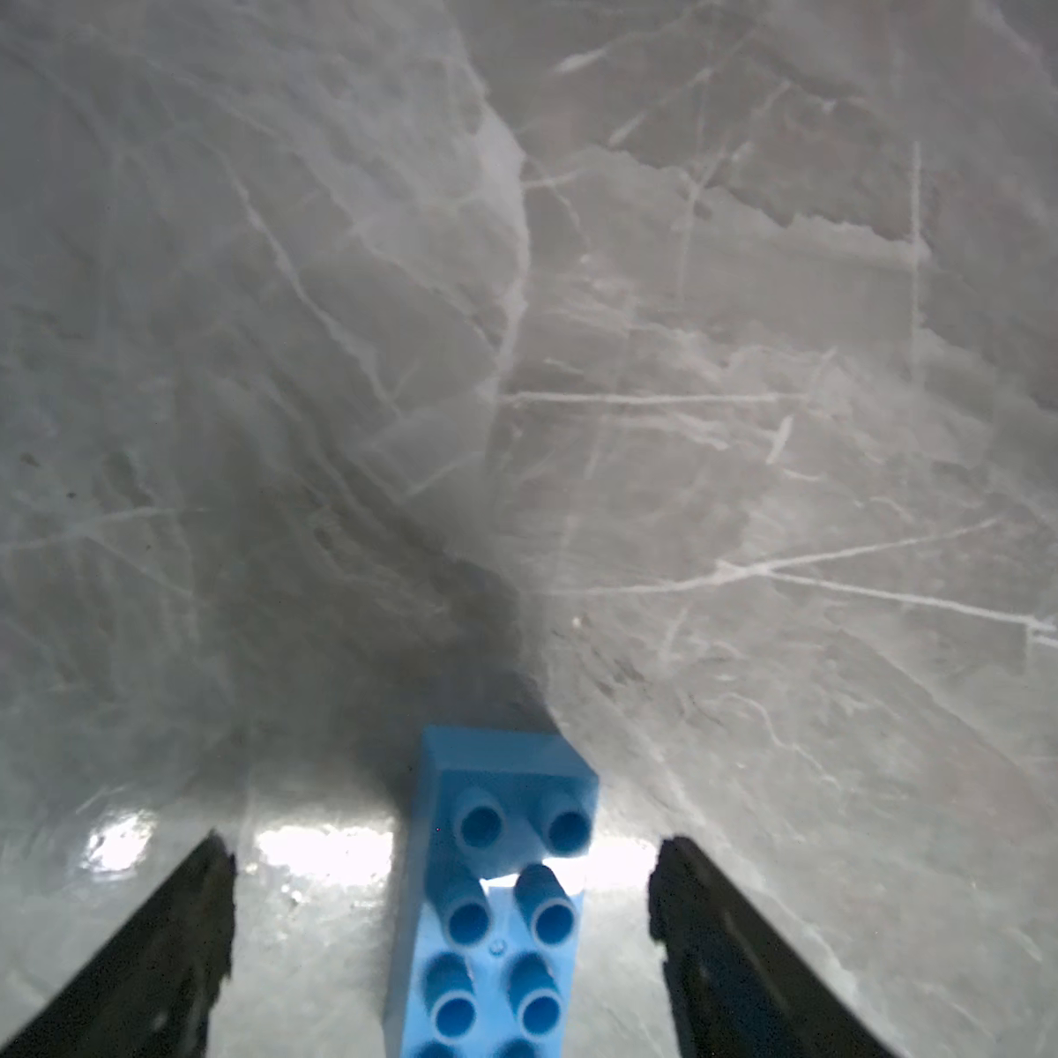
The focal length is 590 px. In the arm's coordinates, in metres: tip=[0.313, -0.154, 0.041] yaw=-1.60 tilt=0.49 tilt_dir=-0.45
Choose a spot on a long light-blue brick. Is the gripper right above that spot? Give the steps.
Long light-blue brick: pixel (492, 917)
Spot straight below the gripper: (445, 834)
Offset right in the image ≈ 0.007 m
Offset up in the image ≈ -0.013 m
Image right, in the arm's axes = (cos(yaw), sin(yaw)) = (cos(-1.60), sin(-1.60)) = (-0.029, -1.000)
Image up, in the arm's axes = (-sin(yaw), cos(yaw)) = (1.000, -0.029)
Move = offset right × image right + offset up × image up = 0.007 × (-0.029, -1.000) + (-0.013) × (1.000, -0.029) = (-0.013, -0.007) m
New position = tip + move = (0.313, -0.154) + (-0.013, -0.007) = (0.300, -0.161) m
Distance to move = √((-0.013)² + (-0.007)²) = 0.015 m
Lined up (within 0.02 m)? 0.015 < 0.02, so yes
